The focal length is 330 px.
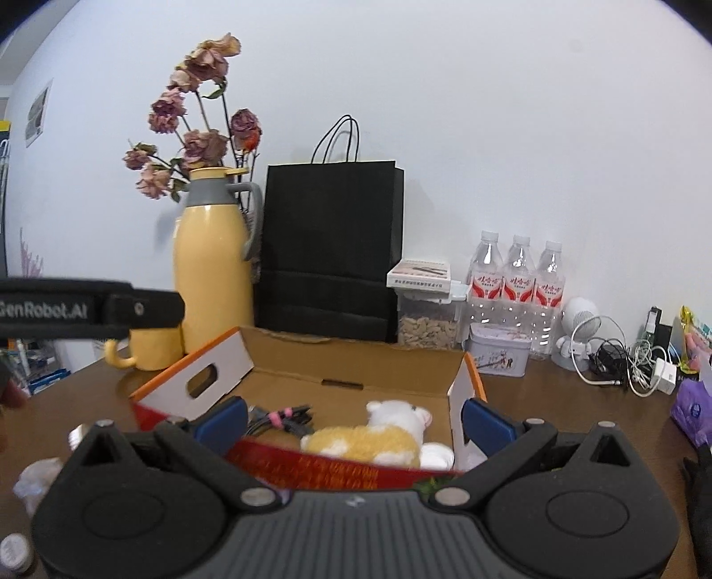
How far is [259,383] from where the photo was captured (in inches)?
17.60

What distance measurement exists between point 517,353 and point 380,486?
37.3 centimetres

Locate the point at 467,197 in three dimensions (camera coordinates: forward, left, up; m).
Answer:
(0.571, -0.209, 0.234)

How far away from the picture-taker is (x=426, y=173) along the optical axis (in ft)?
1.903

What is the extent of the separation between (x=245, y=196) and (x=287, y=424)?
0.451 m

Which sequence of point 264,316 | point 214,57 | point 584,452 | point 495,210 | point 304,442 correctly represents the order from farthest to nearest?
point 264,316 > point 495,210 > point 214,57 > point 304,442 > point 584,452

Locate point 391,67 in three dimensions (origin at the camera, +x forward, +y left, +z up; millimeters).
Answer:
(526, -70, 514)

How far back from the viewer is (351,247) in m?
0.550

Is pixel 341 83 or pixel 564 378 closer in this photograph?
pixel 564 378

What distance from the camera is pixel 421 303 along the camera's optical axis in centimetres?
52.4

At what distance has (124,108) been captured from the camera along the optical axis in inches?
28.62

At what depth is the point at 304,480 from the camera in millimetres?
235

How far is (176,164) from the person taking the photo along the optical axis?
0.562 m

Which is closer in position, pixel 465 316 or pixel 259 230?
pixel 259 230

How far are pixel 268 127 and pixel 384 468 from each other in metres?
0.716

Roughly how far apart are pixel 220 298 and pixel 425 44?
636 millimetres

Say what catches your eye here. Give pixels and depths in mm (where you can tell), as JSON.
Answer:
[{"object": "tin", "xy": [501, 354], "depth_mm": 501}, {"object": "pink tie", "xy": [277, 417]}]

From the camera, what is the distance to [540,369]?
20.89 inches
